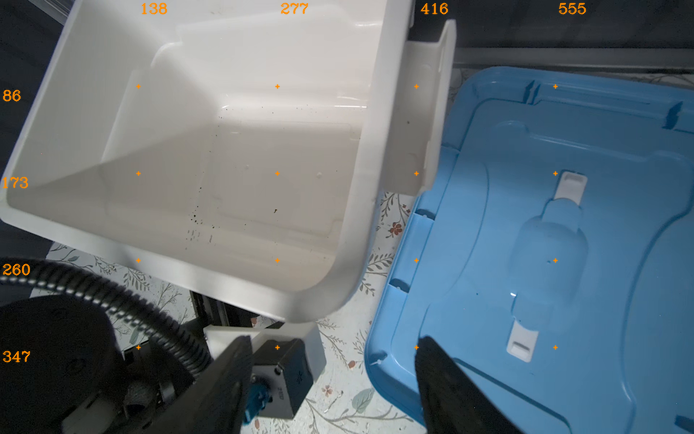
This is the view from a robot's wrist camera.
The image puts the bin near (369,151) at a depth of 4.6 inches.
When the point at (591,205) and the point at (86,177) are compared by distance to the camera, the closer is the point at (591,205).
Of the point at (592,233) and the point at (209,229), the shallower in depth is the point at (592,233).
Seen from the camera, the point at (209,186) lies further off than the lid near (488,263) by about 5.0 inches.
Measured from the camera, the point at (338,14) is 8.1 inches away.
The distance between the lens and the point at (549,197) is 9.0 inches.
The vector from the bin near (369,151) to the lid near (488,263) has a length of 7.4 inches.
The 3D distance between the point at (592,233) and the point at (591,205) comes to 0.9 inches.
